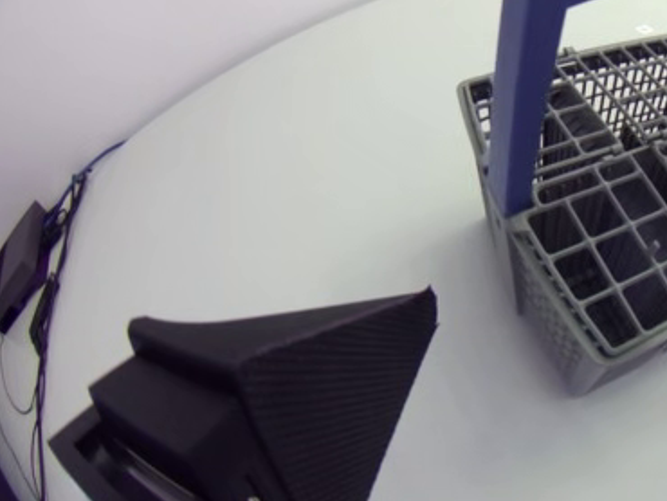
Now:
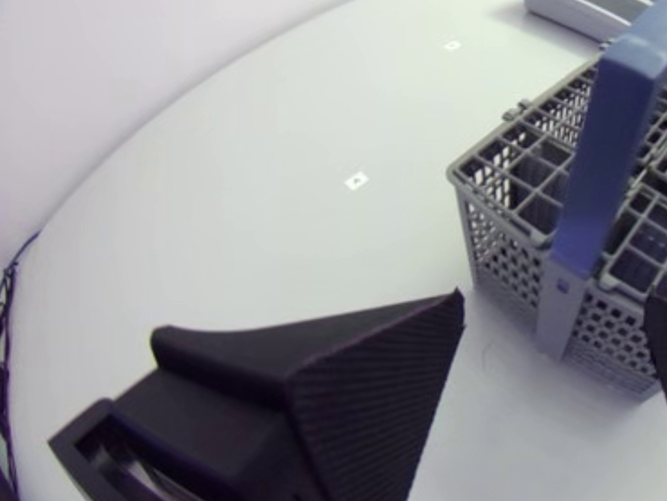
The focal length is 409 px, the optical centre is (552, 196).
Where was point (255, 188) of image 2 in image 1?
[422, 142]
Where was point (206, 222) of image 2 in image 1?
[354, 170]
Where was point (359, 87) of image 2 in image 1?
hidden
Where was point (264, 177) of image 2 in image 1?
[434, 132]
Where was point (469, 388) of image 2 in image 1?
[666, 409]
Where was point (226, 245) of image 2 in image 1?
[381, 203]
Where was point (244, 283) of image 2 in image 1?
[404, 253]
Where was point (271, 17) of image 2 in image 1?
out of view
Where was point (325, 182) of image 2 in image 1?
hidden
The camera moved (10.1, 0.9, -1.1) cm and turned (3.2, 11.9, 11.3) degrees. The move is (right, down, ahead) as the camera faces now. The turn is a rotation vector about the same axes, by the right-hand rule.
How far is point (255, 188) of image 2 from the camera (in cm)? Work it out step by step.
In image 1: (422, 142)
Lens distortion: too large to triangulate
Estimated depth ≈ 31.1 cm
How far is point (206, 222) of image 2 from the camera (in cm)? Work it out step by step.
In image 1: (354, 170)
Lens distortion: too large to triangulate
Estimated depth ≈ 28.0 cm
